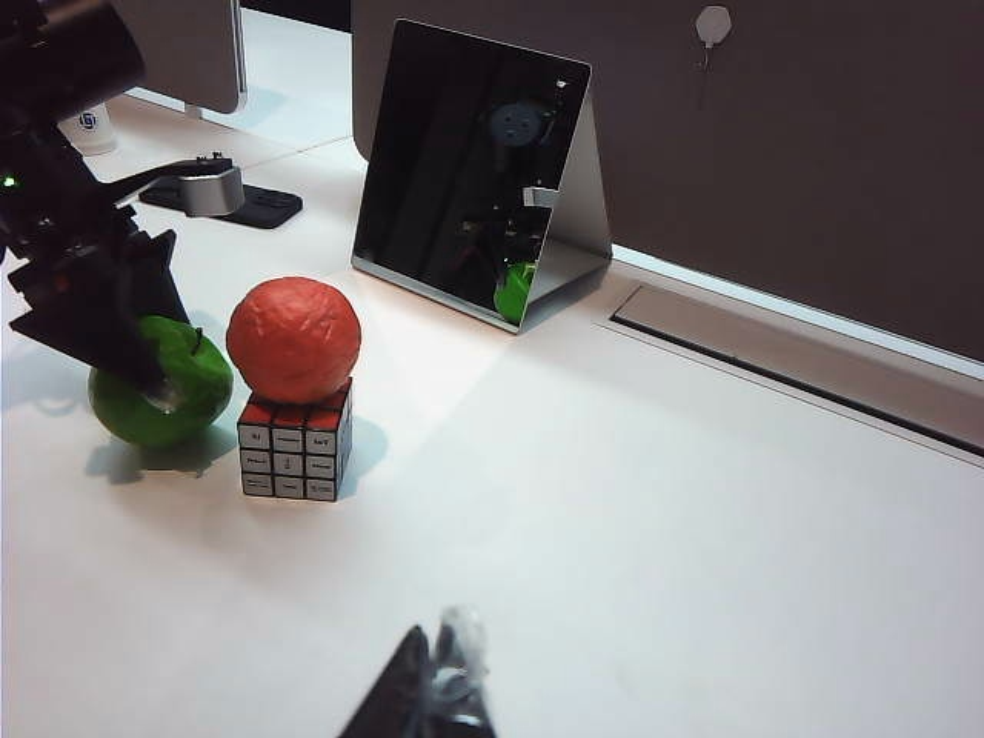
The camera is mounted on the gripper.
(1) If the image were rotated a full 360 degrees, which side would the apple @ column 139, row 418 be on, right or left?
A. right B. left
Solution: B
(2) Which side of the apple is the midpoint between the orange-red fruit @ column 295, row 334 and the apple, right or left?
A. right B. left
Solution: A
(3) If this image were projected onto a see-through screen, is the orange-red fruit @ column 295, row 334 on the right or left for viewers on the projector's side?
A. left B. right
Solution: A
